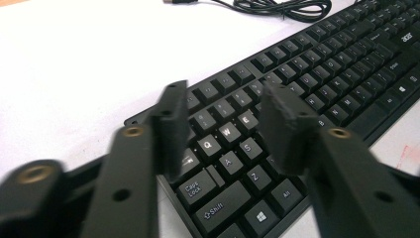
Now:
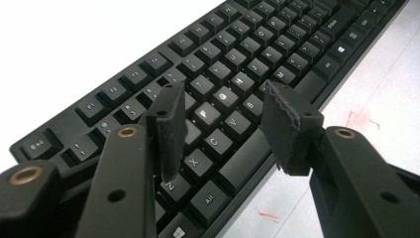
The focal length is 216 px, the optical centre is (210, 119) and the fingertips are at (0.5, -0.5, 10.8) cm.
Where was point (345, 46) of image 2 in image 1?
[405, 86]
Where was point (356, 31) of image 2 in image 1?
[416, 75]
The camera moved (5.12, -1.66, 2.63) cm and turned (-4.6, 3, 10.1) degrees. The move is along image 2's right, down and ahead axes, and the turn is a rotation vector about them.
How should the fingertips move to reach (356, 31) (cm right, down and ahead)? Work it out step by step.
Match in image 1: (416, 75)
Lens distortion: small
With the camera's turn undone = (416, 75) rotated by (4.6, -3, -10.1) degrees = (388, 25)
Disparity in x = 388 - 356 = 32 px
Pixels from centre = 388 - 210 = 178 px
Depth = (focal length * move right - pixels from centre * move ahead) / disparity = (216 * 5.12 - 178 * 2.63) / 32 = (1105.92 - 468.14) / 32 = 637.78 / 32 = 19.9 cm
Right of the camera ≈ 13.7 cm
Down from the camera ≈ -8.2 cm
Offset = (right, down, depth) - fingertips = (13.7, -8.2, 19.9) - (0.5, -0.5, 10.8) = (13.2, -7.7, 9.1) cm
Would closing now pinch that exact spot? no
